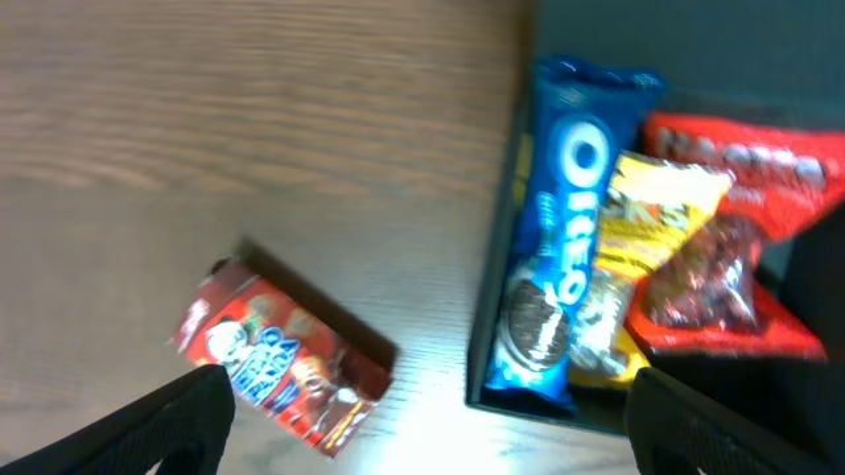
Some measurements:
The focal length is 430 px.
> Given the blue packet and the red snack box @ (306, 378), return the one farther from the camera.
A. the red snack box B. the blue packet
A
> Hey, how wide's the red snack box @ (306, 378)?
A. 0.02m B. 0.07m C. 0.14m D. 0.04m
B
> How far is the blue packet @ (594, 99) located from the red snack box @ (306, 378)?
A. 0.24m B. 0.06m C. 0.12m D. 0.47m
A
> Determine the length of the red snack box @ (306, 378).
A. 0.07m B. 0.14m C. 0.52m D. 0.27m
B
